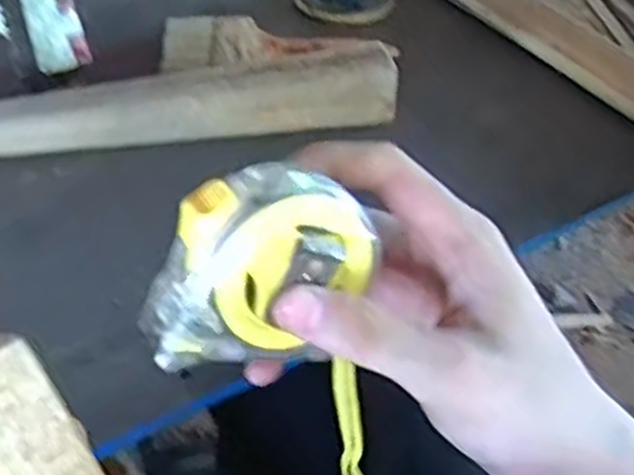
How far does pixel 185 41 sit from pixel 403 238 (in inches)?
15.78

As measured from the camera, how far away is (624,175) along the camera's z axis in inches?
22.45

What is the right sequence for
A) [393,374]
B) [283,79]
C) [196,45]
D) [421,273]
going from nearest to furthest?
[393,374] → [421,273] → [283,79] → [196,45]

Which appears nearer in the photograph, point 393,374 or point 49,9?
point 393,374

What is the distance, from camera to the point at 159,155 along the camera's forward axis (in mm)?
549

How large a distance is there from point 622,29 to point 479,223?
209.9cm

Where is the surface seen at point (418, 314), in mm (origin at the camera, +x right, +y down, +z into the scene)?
(39, 29, 303)

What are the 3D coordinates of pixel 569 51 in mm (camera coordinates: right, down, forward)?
(206, -151, 624)

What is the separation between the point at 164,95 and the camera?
53.8 cm

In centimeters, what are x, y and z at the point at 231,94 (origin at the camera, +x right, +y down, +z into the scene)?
(-6.0, -10.1, 54.8)

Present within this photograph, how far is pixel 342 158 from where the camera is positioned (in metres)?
0.28

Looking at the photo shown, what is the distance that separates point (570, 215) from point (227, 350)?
0.41m

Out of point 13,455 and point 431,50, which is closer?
point 13,455

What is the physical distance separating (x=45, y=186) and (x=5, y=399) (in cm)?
31.2

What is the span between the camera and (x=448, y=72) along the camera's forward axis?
65.3 centimetres

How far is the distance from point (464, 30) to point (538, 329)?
477 millimetres

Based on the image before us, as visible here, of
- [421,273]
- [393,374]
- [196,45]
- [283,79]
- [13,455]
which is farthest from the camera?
[196,45]

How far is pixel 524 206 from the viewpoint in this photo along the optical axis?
0.63 metres

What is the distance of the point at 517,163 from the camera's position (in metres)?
0.61

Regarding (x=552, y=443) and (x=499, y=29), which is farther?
(x=499, y=29)

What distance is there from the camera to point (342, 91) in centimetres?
55.8

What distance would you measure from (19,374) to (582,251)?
4.871 ft

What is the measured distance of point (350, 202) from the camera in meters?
0.26
